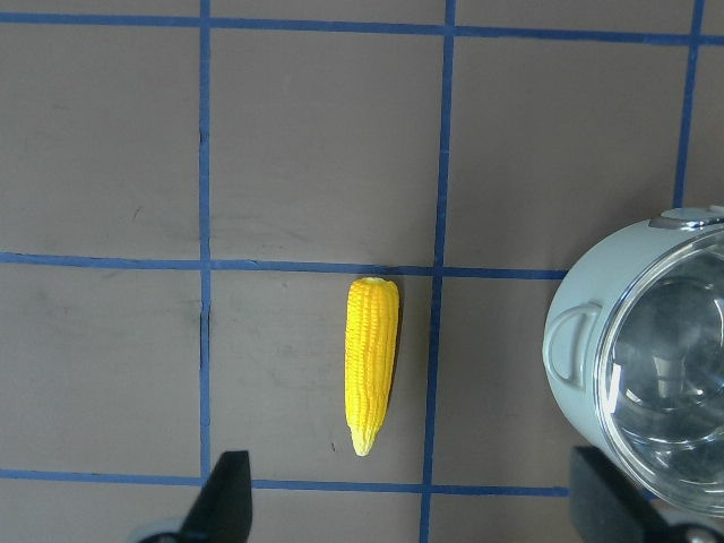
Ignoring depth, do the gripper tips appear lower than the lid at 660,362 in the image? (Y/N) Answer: Y.
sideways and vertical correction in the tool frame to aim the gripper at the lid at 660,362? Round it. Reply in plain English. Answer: It's 27cm to the right and 6cm down in the gripper's frame.
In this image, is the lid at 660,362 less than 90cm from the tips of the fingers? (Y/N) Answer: Y
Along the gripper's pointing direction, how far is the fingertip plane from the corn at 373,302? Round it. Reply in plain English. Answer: Estimated 34cm.
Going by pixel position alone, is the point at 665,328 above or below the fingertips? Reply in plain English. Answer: The point at 665,328 appears above the fingertips in the image.
